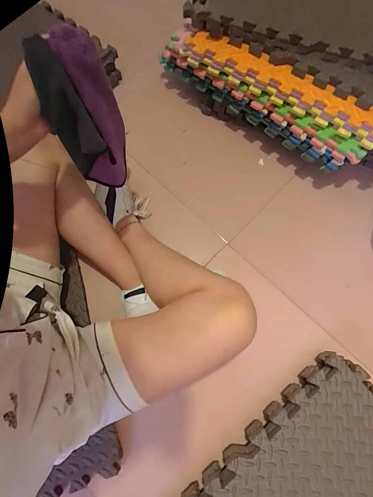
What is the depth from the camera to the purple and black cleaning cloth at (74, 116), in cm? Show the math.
Opposite edges: (58, 24), (115, 188)
Physical size across the view ≈ 27.4 cm
Size in the image = √((115 - 58)² + (188 - 24)²) = 174 px
Focal length ≈ 280 px
Depth = focal length · physical size / size in the image = 280 · 27.4 / 174 = 44.1 cm
